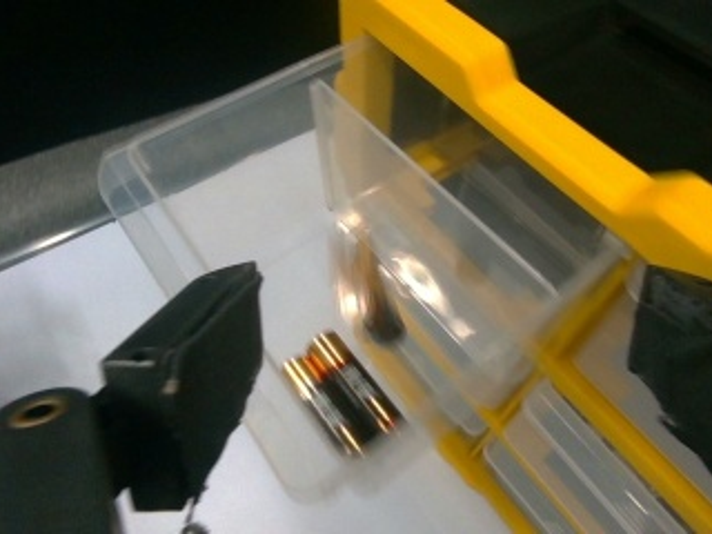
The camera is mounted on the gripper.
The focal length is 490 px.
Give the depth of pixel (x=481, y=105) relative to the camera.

14.3 cm

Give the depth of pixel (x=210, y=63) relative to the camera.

125.6 cm

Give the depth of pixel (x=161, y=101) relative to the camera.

128.7 cm

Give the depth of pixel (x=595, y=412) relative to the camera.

18.0 cm

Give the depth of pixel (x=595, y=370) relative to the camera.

17.6 cm

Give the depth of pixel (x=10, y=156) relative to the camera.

122.9 cm

